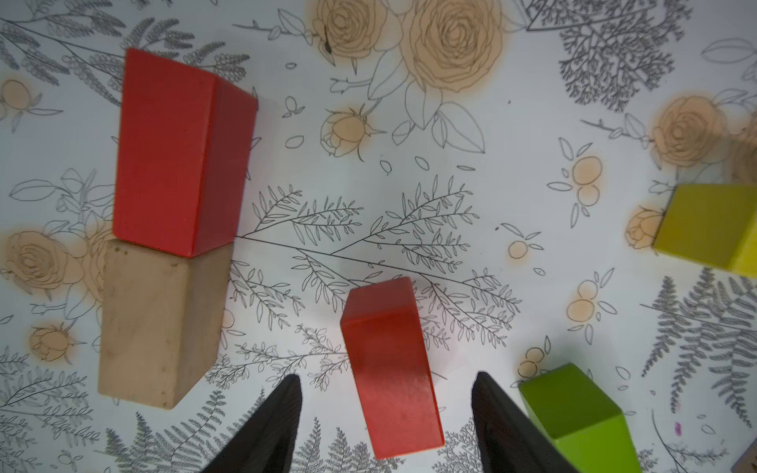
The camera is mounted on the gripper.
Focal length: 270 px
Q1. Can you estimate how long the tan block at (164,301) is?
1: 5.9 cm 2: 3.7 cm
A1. 1: 5.9 cm

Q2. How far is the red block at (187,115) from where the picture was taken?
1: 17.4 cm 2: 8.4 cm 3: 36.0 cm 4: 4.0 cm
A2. 2: 8.4 cm

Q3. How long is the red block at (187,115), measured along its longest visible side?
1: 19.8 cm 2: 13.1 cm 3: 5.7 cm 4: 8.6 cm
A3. 3: 5.7 cm

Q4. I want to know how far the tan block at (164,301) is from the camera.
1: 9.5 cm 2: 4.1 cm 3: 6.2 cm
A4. 1: 9.5 cm

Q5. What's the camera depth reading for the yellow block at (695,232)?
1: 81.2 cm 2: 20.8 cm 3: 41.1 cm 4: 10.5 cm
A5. 4: 10.5 cm

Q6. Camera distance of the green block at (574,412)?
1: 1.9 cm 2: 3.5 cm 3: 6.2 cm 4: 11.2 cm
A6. 4: 11.2 cm

